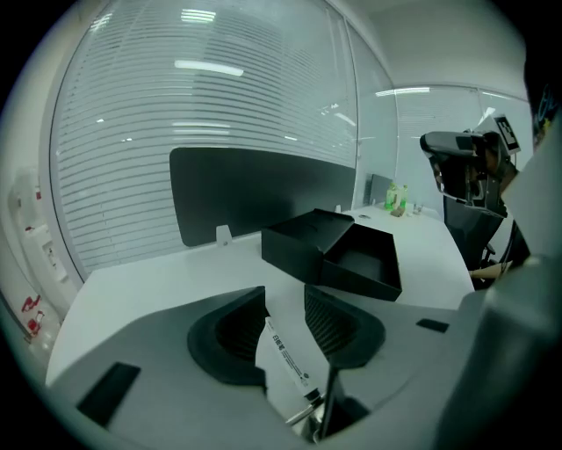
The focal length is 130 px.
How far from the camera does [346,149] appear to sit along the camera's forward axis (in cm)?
61.1

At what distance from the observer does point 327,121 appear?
1.594 ft

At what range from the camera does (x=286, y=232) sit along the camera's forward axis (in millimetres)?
272

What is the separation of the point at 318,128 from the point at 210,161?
1.462ft

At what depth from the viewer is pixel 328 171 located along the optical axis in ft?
1.701

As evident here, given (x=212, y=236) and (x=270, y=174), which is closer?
(x=212, y=236)

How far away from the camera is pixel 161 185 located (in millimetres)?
236

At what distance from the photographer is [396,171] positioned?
1348mm

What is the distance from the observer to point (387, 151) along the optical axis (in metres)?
1.025

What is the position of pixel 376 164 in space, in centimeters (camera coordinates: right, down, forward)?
(76.2, -46.4, 89.5)

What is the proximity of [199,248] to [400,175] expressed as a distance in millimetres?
2112

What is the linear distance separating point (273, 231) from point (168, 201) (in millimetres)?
261

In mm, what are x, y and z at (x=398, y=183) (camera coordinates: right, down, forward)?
(1509, -504, 1365)

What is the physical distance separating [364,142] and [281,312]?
0.996 meters

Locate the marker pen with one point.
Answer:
(288, 360)

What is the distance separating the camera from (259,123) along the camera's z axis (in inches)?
13.21

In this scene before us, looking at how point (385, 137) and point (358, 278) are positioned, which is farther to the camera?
point (385, 137)

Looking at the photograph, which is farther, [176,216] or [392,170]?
[392,170]
